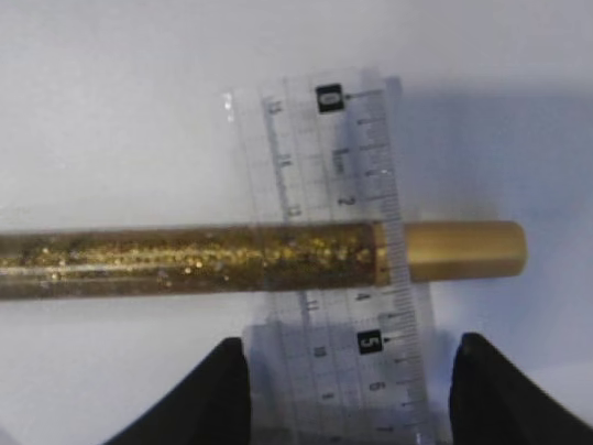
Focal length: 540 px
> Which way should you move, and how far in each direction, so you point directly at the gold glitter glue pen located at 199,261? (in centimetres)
left by 3.1 / up by 2.2
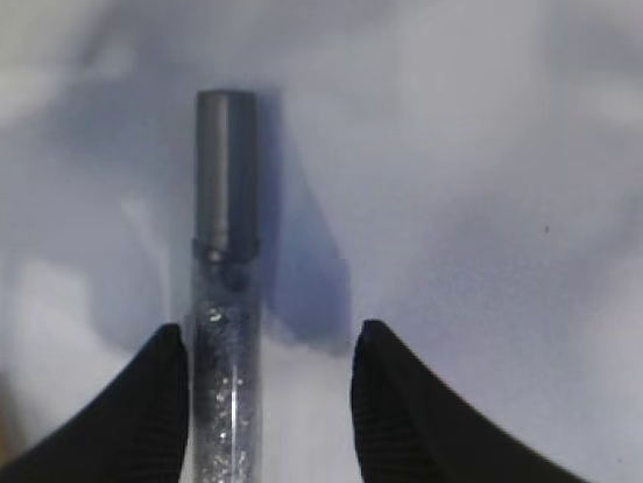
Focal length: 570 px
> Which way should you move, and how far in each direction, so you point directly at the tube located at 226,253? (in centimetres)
left by 0.8 / up by 2.1
